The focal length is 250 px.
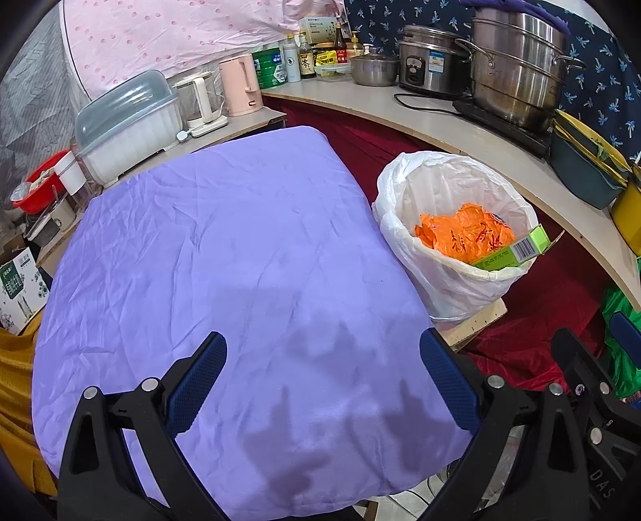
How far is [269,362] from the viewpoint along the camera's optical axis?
8.42 inches

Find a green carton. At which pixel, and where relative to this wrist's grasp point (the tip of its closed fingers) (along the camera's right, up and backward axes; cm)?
(517, 250), offset (22.1, 4.6, -8.4)

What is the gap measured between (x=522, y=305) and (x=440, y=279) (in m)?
0.471

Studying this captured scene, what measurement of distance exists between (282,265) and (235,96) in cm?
80.1

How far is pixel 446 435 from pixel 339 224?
279mm

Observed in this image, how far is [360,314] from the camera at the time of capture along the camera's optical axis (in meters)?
0.243

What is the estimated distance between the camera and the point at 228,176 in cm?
42.6

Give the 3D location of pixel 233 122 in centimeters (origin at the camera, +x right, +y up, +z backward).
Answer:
(-31.6, 49.6, -74.5)

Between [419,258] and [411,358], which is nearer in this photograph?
[411,358]

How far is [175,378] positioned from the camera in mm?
70

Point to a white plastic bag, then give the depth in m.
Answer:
[437, 289], 0.265 m

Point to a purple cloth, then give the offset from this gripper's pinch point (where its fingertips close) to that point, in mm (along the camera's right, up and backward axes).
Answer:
(240,261), offset (-99, 34, -163)

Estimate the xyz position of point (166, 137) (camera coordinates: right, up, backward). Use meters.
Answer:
(-0.521, 0.413, -0.635)

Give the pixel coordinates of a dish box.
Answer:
[127, 124]

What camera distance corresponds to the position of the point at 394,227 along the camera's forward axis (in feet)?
0.883

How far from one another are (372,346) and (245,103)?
91.8 centimetres

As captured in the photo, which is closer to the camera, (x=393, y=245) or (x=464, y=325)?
(x=393, y=245)

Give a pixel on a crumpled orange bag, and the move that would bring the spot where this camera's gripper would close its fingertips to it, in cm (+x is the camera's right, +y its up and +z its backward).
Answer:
(457, 234), offset (19.7, 7.2, -18.7)

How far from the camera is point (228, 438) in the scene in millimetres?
166

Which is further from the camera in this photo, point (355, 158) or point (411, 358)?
point (355, 158)

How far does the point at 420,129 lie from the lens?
43.7 centimetres

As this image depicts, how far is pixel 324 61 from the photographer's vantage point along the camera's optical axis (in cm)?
84.8
